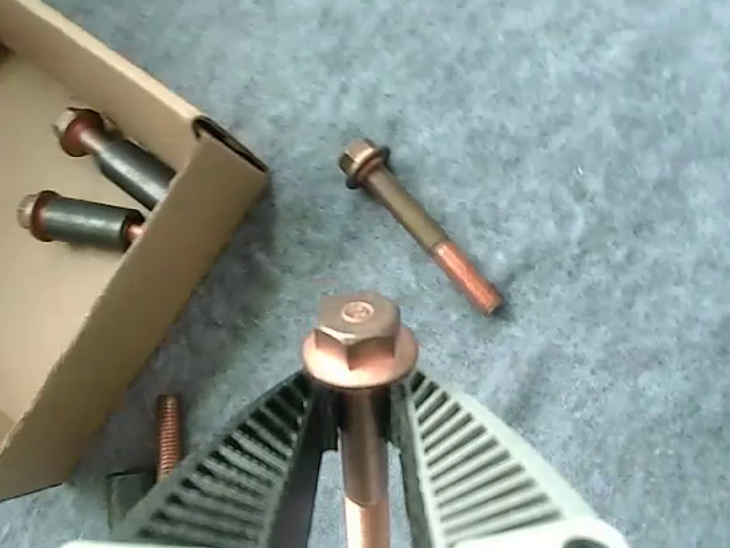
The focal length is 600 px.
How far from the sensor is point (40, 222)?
0.775 feet

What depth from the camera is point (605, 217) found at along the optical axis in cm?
20.0

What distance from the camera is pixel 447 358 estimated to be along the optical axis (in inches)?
8.18

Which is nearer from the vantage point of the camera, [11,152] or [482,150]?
[482,150]

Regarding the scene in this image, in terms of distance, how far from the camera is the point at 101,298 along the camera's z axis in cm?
18.9

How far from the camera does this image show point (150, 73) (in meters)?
0.25

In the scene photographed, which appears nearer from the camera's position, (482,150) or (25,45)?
(482,150)

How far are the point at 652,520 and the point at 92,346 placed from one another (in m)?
0.19

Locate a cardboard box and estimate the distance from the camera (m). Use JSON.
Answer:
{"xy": [156, 277], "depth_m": 0.208}

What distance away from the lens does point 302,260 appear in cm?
22.7

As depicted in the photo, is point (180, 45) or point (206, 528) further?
point (180, 45)

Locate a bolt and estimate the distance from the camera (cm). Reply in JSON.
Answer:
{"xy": [359, 345], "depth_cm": 11.0}

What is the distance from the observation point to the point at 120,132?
0.809 ft

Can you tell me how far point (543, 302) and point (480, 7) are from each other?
0.360ft

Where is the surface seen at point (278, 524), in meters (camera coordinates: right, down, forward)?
(-0.012, 0.036, 0.087)

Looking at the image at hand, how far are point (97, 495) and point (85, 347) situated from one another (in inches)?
2.94

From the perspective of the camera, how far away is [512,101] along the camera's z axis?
0.699 ft

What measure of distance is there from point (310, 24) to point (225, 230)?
0.09 metres

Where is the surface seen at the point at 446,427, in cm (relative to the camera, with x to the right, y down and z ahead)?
(1.4, 2.7, 10.3)
